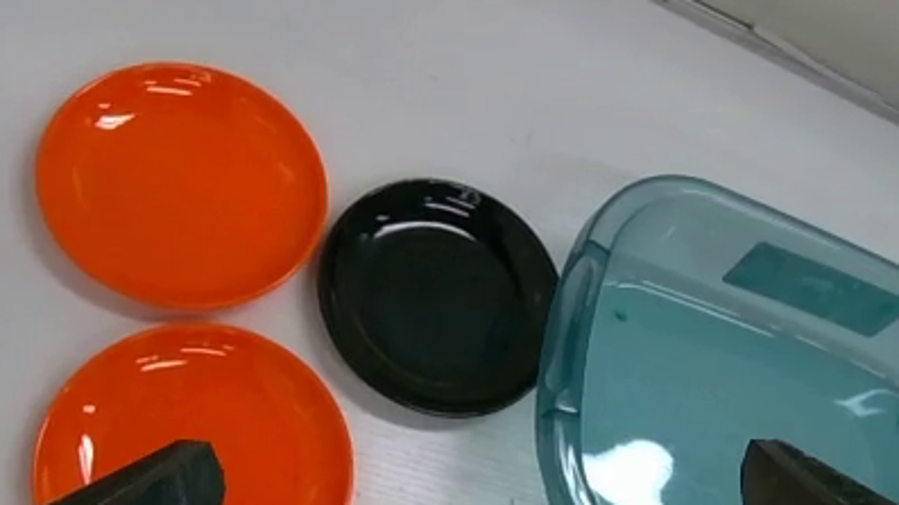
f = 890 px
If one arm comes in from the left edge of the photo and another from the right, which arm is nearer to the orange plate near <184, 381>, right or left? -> left
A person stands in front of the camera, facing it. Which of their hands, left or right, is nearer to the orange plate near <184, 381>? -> right
